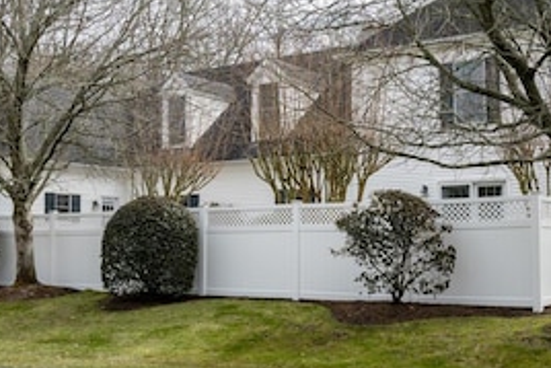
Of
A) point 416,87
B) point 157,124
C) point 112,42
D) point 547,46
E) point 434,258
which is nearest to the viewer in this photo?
point 547,46

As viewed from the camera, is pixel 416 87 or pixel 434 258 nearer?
pixel 416 87

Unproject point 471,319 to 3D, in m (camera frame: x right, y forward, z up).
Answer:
(2.84, 11.82, -1.96)

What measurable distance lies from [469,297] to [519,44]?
4.50m

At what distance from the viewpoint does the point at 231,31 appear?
1519 centimetres

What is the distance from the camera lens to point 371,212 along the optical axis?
12673mm

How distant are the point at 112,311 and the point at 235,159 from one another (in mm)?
7593

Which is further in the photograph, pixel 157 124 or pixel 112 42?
pixel 157 124

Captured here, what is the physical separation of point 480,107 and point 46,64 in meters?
8.72

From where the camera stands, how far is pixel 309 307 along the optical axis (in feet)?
44.5

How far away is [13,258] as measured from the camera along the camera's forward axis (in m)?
18.4

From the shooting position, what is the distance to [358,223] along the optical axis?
1274 cm

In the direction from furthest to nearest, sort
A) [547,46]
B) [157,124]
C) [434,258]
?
1. [157,124]
2. [434,258]
3. [547,46]

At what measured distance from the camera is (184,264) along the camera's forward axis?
1497 centimetres

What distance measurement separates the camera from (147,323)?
13.6 metres

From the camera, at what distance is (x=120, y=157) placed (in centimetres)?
1941

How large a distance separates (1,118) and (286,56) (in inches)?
236

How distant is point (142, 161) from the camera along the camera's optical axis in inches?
771

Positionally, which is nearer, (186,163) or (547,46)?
(547,46)

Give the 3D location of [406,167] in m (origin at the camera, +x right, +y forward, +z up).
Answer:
(3.00, 18.81, 0.37)

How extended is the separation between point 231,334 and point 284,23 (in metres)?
4.89

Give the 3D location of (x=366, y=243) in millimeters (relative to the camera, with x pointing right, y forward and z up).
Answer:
(1418, 12686, -923)

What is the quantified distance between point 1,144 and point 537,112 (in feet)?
38.4
